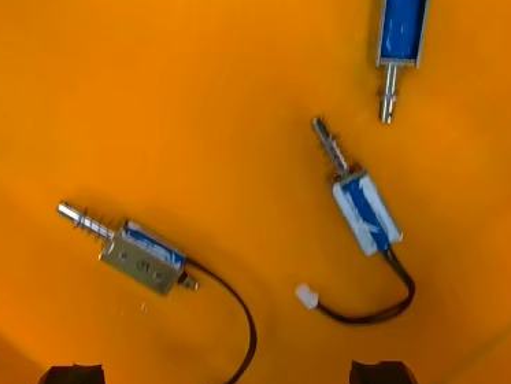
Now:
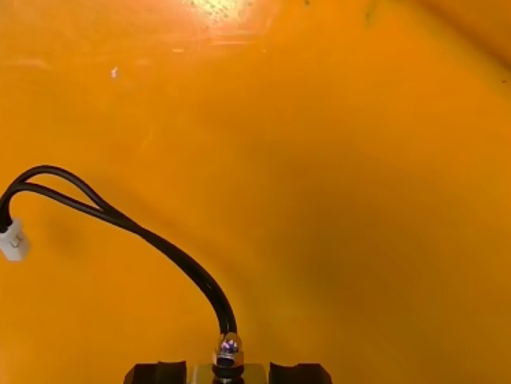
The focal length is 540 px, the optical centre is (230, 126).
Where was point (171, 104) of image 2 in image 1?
out of view
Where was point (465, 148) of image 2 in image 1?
out of view
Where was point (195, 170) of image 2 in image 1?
out of view
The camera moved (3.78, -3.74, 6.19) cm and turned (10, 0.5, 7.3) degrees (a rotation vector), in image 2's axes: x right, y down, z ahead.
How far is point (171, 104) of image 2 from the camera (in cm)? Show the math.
Same point in image 1: out of view, so can't triangulate
Estimated depth ≈ 13.3 cm
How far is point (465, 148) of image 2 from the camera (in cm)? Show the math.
Same point in image 1: out of view, so can't triangulate
Estimated depth ≈ 13.4 cm
